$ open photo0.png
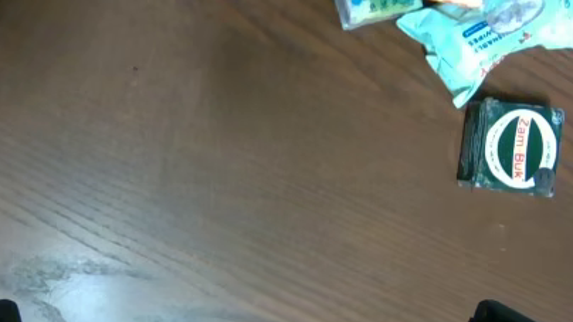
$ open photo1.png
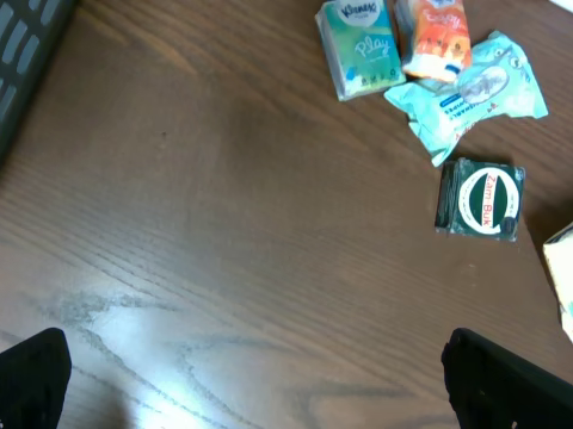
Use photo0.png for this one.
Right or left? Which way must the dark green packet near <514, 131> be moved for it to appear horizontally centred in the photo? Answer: left
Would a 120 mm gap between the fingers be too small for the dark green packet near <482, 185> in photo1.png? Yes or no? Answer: No.
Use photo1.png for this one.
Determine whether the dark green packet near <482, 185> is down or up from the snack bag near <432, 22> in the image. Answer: down
